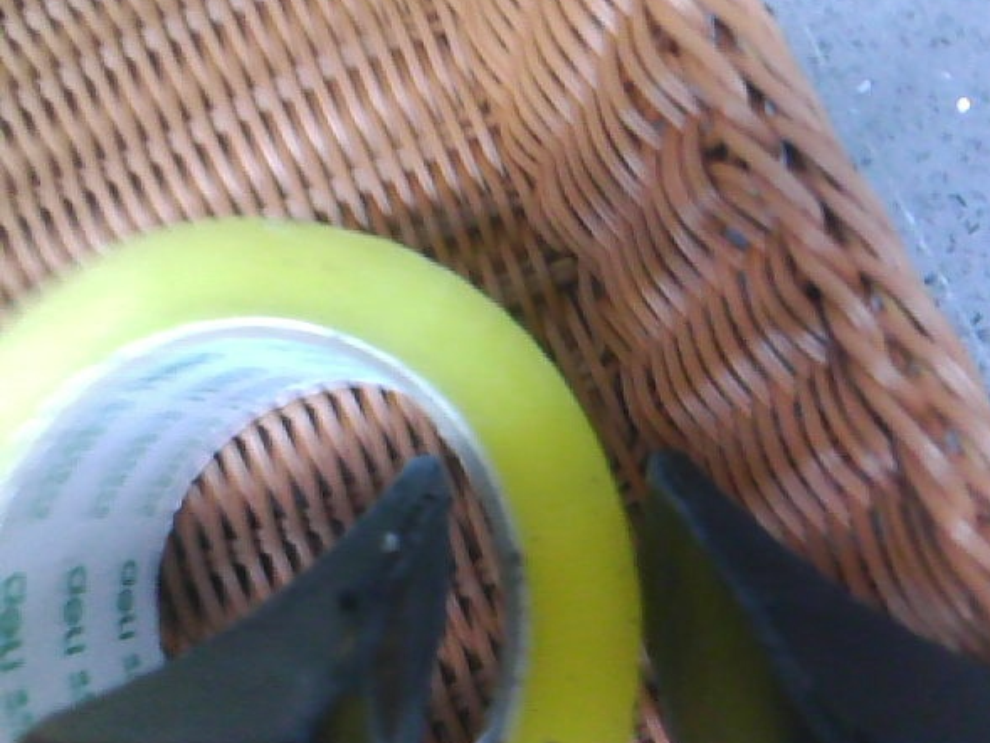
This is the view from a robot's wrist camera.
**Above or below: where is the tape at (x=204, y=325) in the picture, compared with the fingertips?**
In the picture, the tape at (x=204, y=325) is above the fingertips.

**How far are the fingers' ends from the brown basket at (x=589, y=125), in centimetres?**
Distance is 8cm.

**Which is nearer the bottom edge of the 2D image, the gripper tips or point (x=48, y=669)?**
Point (x=48, y=669) is nearer the bottom of the 2D image than the gripper tips.

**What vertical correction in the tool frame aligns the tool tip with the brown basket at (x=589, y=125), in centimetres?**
The gripper should go 5cm up.

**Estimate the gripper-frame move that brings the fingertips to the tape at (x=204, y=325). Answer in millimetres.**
It's 47mm to the left, 29mm up and 14mm forward.

